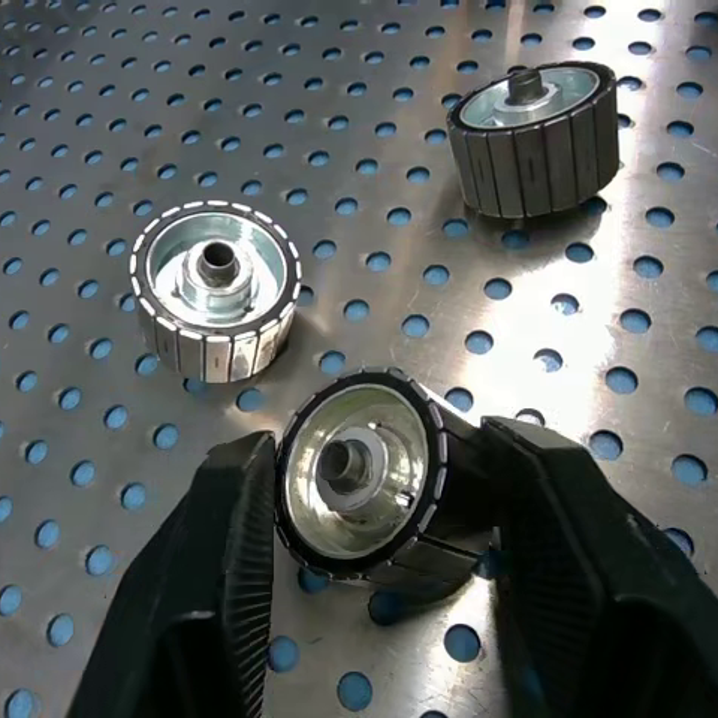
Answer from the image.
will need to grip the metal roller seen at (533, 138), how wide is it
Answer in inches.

1.4 in

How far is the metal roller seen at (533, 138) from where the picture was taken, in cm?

12.5 cm

